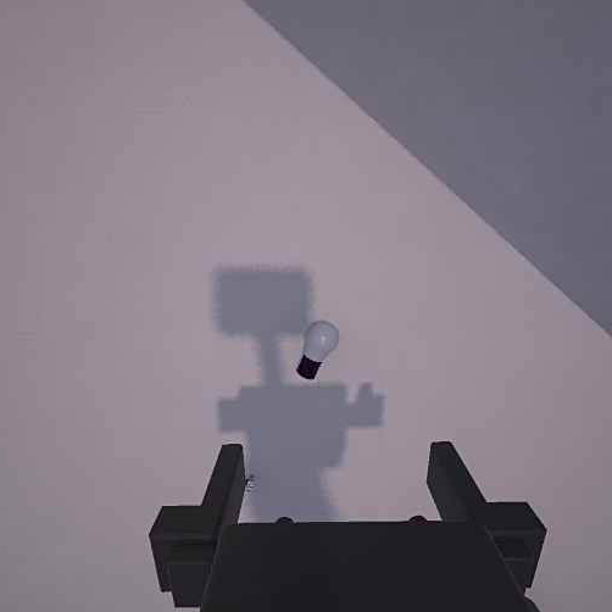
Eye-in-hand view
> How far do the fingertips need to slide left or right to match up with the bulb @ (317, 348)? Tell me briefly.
Just about 5 millimetres left.
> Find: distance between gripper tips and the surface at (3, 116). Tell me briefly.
approx 252 millimetres
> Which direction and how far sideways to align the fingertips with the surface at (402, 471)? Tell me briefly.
Roughly 65 millimetres right for the surface at (402, 471).
